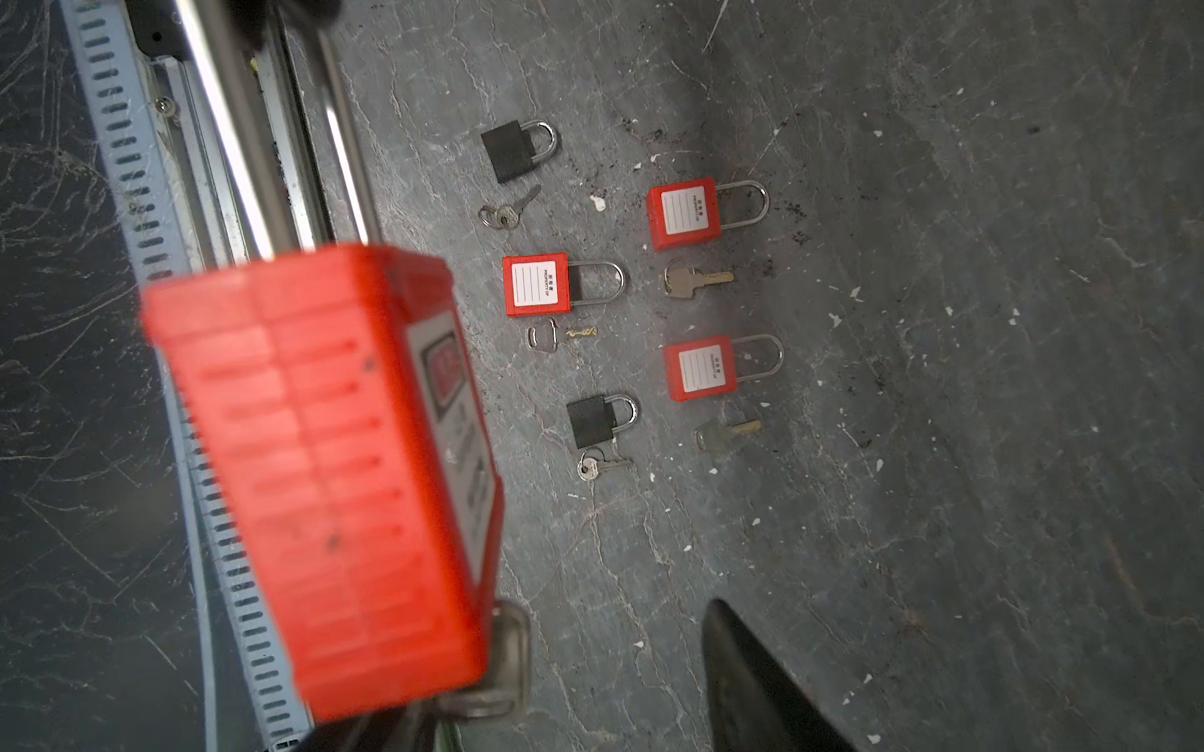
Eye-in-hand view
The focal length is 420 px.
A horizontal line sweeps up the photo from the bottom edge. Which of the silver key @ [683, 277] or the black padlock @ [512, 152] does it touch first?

the silver key

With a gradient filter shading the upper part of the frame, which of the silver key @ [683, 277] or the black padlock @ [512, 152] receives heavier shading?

the black padlock

